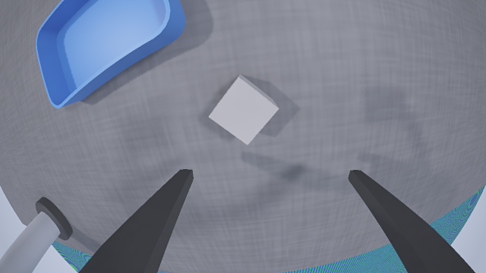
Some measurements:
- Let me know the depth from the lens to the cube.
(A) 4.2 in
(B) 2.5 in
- (A)
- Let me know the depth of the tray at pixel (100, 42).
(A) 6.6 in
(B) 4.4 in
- (B)
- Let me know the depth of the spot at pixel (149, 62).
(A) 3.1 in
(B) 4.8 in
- (B)
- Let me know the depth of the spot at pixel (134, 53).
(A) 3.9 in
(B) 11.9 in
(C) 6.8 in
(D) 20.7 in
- (A)
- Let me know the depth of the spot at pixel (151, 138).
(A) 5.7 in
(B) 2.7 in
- (A)
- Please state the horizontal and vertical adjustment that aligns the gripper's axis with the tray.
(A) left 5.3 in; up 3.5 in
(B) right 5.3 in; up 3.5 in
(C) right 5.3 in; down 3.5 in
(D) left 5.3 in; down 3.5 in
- (A)
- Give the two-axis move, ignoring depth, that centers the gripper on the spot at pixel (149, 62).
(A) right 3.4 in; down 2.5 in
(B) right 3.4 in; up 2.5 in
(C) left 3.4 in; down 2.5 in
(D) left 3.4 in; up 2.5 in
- (D)
